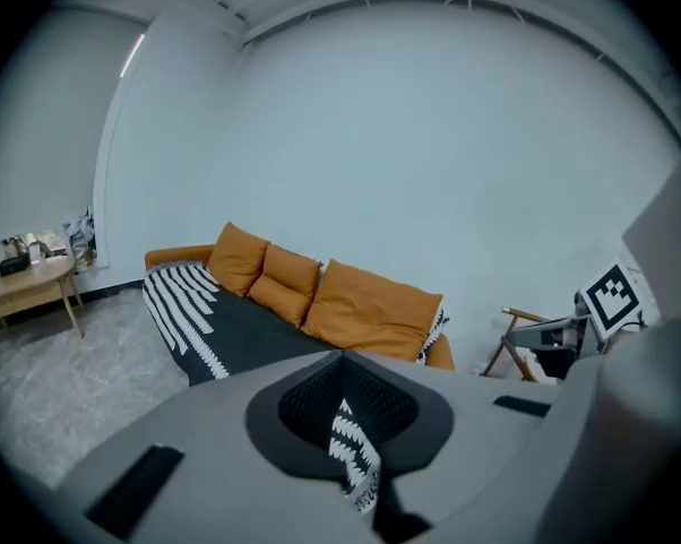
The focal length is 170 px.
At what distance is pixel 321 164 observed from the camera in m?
0.824

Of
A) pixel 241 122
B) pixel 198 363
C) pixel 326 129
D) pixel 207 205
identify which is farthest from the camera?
pixel 207 205

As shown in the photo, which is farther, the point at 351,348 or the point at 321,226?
the point at 321,226

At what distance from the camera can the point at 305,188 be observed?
0.887 meters

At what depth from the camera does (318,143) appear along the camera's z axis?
80.5 cm

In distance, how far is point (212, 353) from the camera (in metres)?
0.495

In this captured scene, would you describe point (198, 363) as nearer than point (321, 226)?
Yes

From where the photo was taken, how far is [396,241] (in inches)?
30.04

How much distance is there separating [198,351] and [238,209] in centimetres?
103.1

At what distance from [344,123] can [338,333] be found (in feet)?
3.399

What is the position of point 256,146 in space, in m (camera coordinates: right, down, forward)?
(-0.595, -0.888, 0.969)

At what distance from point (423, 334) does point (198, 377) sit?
0.840 metres

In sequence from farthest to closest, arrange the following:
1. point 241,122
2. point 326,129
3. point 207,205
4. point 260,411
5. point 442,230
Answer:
1. point 207,205
2. point 241,122
3. point 326,129
4. point 442,230
5. point 260,411

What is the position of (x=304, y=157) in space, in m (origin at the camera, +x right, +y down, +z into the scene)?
(-0.202, -0.651, 0.853)

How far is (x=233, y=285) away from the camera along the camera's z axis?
2.896 feet

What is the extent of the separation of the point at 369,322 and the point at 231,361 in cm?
53.4

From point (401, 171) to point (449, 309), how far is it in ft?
2.231

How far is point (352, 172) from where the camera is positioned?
77.4 centimetres

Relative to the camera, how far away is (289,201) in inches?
37.32

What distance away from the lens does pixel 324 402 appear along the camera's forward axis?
0.277 feet

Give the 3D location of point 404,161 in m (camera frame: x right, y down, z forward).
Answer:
(0.293, -0.506, 0.672)

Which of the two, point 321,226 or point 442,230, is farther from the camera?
point 321,226

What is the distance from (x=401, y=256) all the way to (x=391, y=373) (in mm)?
748
